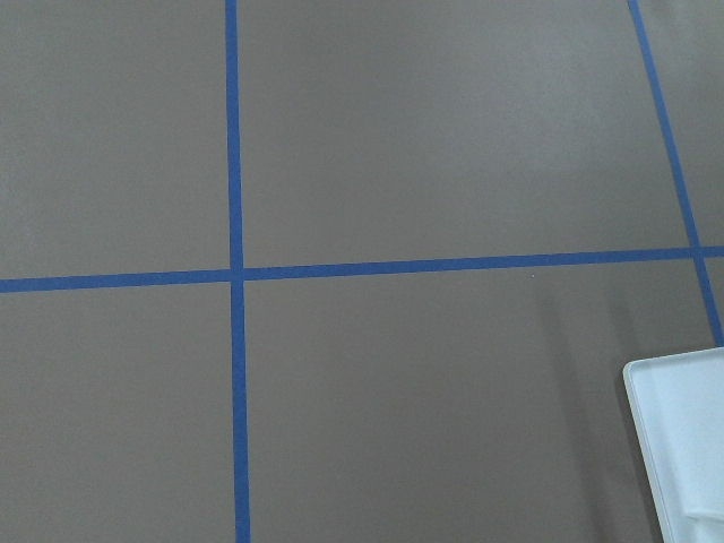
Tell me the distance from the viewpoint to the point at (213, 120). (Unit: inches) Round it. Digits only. 17
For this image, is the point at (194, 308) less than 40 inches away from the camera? Yes.
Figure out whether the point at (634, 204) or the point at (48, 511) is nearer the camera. point at (48, 511)
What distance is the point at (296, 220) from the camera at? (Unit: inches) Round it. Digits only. 17
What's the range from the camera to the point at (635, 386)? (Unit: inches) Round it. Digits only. 17
